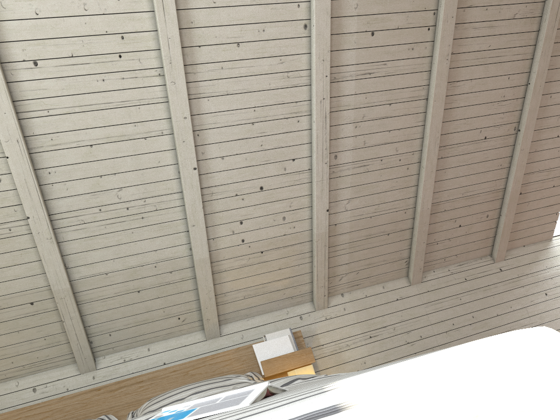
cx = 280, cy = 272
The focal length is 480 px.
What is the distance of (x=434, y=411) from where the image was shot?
0.54 meters

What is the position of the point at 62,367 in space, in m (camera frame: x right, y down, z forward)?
(-1.01, 0.44, 2.23)

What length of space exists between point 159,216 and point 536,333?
1.69 metres

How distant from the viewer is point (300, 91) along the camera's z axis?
202cm

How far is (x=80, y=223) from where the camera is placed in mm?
1946

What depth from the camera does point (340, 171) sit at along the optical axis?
2.28m

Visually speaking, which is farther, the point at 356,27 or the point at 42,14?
the point at 356,27

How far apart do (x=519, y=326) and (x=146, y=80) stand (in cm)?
242

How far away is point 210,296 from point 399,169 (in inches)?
44.2

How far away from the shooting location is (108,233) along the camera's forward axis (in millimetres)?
2013

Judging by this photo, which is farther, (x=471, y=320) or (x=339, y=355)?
(x=471, y=320)

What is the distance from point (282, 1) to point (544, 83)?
145cm

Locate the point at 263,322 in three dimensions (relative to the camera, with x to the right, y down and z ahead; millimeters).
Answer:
(-87, 260, 2503)

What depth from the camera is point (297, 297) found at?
2.55 m

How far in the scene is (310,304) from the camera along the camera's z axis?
2589 mm

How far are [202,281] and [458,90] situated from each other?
4.99 ft

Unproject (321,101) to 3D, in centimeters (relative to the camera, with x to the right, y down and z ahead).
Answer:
(18, -72, 204)

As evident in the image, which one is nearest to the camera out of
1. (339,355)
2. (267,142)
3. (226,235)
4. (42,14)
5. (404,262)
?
(42,14)

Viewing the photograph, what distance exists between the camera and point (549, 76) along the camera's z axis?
2.47 metres

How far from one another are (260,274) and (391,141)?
901 mm

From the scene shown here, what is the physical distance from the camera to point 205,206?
2.11 meters

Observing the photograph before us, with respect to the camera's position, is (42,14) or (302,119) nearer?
(42,14)

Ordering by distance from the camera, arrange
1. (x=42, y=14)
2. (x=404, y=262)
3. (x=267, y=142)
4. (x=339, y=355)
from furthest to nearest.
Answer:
(x=404, y=262)
(x=339, y=355)
(x=267, y=142)
(x=42, y=14)
